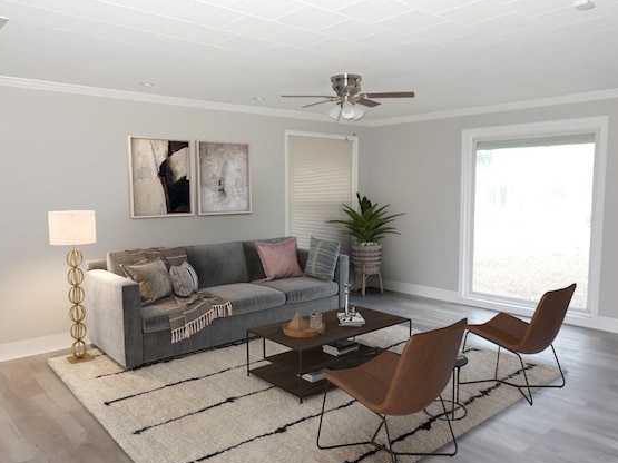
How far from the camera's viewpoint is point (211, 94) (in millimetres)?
5057

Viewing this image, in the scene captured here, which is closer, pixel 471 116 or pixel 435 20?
pixel 435 20

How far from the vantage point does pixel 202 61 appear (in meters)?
3.78

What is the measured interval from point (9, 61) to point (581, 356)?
5.35 metres

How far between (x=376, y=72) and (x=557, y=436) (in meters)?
2.99

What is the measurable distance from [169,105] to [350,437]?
3916mm

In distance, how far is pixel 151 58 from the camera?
3.68m

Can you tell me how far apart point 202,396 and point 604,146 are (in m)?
4.64

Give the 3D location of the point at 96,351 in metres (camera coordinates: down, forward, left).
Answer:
(1.11, 4.52, 1.97)

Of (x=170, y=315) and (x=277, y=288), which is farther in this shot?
(x=277, y=288)

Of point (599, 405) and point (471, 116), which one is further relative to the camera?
point (471, 116)

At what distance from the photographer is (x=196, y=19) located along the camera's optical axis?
287 centimetres

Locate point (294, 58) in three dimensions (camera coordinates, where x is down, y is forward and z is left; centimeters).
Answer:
(-130, 369, 11)

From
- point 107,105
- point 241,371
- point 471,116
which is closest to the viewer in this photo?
point 241,371

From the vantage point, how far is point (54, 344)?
4.64m

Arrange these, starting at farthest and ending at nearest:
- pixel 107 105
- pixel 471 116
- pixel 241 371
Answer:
pixel 471 116, pixel 107 105, pixel 241 371

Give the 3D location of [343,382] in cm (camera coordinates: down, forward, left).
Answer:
(84, 273, -19)

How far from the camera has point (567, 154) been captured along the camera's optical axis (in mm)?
5492

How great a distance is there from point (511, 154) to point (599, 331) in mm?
2239

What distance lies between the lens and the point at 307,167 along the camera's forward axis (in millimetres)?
6634

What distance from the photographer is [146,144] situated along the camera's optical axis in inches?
202

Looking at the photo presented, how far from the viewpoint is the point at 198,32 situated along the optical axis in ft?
10.2

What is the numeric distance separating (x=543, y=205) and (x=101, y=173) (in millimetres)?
4895
